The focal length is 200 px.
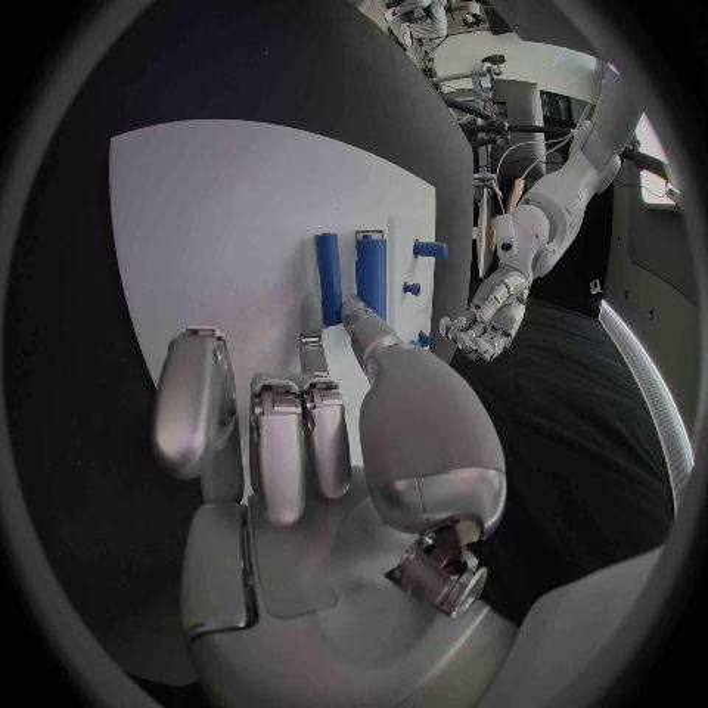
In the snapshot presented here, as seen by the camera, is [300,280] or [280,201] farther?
[300,280]

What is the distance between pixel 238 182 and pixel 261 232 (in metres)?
0.029

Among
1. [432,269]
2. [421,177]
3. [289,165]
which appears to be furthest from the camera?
[432,269]

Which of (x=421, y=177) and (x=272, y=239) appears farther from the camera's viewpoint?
(x=421, y=177)

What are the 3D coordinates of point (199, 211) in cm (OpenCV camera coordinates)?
(-7.8, -6.0, 7.6)

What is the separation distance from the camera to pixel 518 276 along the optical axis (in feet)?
0.835

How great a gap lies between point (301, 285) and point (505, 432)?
3.246 feet

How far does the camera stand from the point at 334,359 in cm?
17.6

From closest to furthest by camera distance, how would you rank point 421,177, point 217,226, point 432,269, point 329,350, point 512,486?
point 217,226 < point 329,350 < point 421,177 < point 432,269 < point 512,486

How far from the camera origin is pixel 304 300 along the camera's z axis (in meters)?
0.133

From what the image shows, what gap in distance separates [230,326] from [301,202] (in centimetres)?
8.1

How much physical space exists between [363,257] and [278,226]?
2.54 inches

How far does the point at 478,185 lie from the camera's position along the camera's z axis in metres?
1.085

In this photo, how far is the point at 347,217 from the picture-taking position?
15.1 centimetres

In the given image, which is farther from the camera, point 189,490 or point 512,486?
point 512,486

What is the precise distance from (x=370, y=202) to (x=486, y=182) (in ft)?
4.955

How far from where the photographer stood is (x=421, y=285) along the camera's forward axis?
27.6cm

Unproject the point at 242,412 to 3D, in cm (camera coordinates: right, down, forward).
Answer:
(-7.2, 3.2, 11.9)

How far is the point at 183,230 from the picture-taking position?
7.2 cm

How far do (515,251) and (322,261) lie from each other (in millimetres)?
333

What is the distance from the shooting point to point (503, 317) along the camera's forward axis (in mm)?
265

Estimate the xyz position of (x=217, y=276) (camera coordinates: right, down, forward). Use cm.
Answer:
(-7.3, -3.4, 9.2)

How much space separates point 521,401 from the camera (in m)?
0.796
